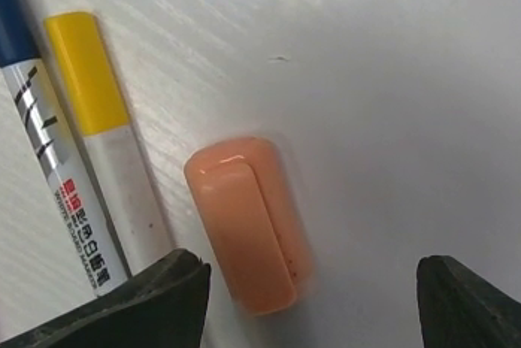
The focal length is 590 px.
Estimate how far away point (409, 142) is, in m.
0.160
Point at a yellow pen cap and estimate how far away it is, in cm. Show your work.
Location: (90, 81)
Edge pixels: (68, 14), (106, 130)
Size in the image = sqrt((106 - 68)**2 + (130 - 14)**2) = 122 px
True size ~ 3.0 cm
Depth = focal length * true size / size in the image = 590 * 3.0 / 122 = 14.5 cm
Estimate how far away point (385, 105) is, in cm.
15.7
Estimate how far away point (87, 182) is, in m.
0.157
